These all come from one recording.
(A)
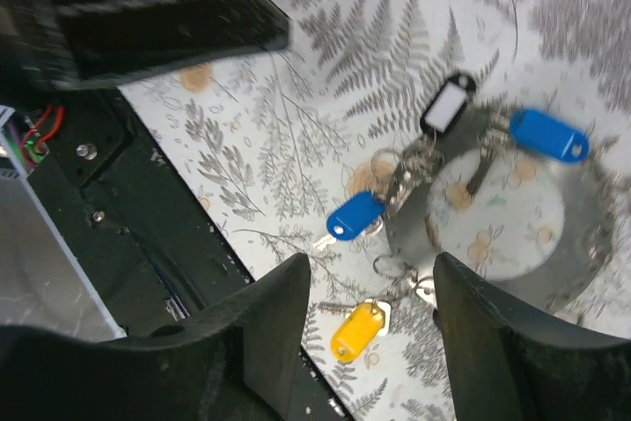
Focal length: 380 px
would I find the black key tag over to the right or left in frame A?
Right.
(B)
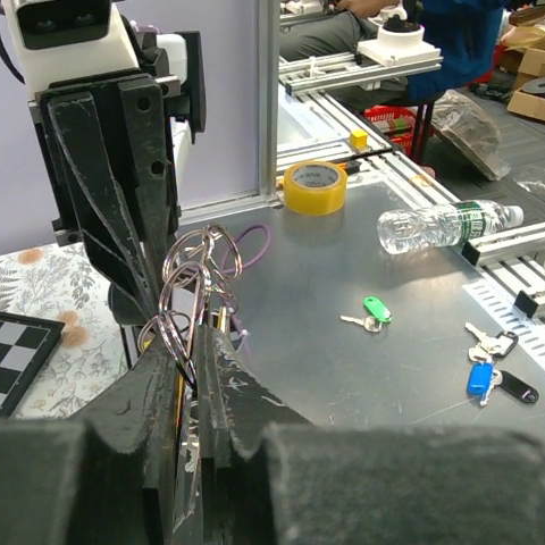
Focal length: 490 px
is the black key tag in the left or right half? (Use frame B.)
Right.
